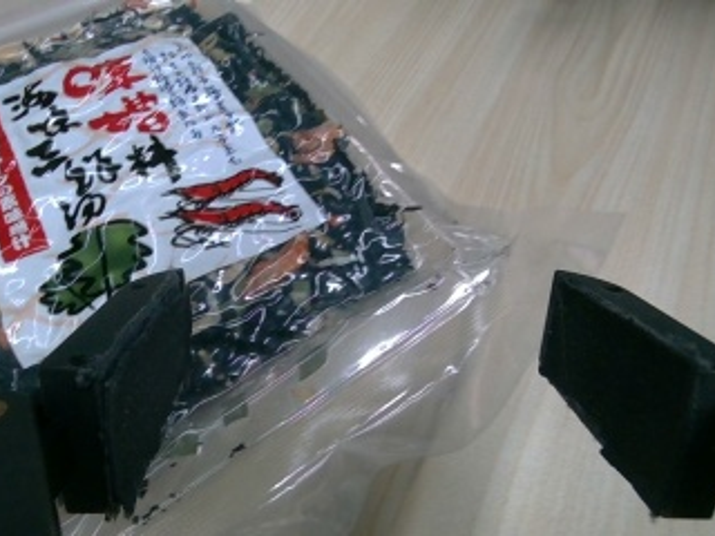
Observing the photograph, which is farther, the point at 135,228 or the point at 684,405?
the point at 135,228

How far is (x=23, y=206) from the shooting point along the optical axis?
157mm

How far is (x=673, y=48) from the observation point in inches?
9.82

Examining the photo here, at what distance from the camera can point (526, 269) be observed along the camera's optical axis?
0.179 m

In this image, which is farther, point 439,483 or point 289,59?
point 289,59

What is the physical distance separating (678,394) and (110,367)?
78 mm

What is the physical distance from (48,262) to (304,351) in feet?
0.285

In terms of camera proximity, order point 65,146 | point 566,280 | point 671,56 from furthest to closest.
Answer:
point 671,56
point 65,146
point 566,280

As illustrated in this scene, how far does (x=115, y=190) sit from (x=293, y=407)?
9.5cm

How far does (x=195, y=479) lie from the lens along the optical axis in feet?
0.440

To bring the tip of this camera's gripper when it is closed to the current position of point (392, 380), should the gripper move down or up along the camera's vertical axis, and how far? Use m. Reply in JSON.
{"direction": "down", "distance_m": 0.028}

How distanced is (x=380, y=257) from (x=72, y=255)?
10.1 centimetres

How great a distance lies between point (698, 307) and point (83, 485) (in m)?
0.194

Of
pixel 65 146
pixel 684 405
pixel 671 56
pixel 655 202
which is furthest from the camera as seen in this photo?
pixel 671 56

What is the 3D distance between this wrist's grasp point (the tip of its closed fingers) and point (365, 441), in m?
0.053

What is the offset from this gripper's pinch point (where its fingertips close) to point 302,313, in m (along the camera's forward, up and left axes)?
(0.038, -0.007, 0.019)

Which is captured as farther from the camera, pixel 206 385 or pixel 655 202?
pixel 655 202

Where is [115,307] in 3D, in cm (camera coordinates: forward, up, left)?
(7.9, -0.7, 4.1)

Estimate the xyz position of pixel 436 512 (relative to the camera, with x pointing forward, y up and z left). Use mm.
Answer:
(137, -68, -22)

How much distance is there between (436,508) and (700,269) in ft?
0.432

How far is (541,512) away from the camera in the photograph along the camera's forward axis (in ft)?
0.458

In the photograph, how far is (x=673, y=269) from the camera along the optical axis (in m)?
0.184

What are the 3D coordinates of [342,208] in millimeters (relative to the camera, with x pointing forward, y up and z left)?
(172, 21, 5)

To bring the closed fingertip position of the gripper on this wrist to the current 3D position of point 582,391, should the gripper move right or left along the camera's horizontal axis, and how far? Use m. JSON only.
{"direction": "right", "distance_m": 0.037}

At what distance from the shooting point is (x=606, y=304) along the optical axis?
8.1cm

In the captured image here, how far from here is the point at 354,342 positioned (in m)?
0.159

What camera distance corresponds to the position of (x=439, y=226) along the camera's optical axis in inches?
7.11
